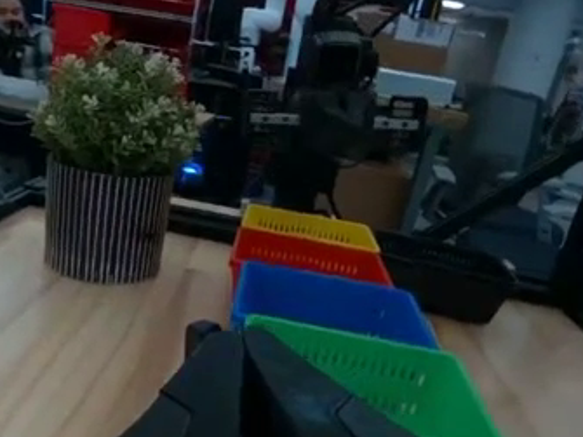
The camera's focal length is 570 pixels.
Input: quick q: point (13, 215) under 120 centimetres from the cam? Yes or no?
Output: Yes.
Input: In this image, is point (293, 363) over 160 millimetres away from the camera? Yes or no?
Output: No.
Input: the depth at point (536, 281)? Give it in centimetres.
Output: Approx. 88.3 centimetres.
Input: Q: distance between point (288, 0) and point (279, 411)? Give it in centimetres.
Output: Approx. 247.5 centimetres.
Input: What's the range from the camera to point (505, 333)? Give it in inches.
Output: Approx. 28.5 inches.
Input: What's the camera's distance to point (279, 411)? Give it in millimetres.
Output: Approx. 74 millimetres.
